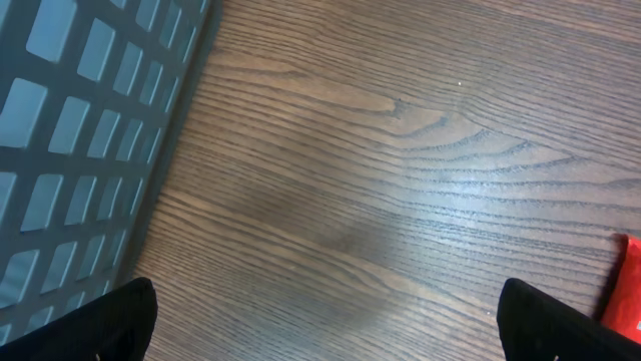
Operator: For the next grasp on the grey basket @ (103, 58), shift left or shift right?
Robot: left
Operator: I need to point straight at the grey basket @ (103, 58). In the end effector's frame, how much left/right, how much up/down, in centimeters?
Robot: 10.2 to the left / 5.7 up
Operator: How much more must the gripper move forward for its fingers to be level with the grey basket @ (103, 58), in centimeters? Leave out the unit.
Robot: 9.1
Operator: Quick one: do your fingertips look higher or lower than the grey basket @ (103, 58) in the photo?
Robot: lower
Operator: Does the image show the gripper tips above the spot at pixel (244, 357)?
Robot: yes
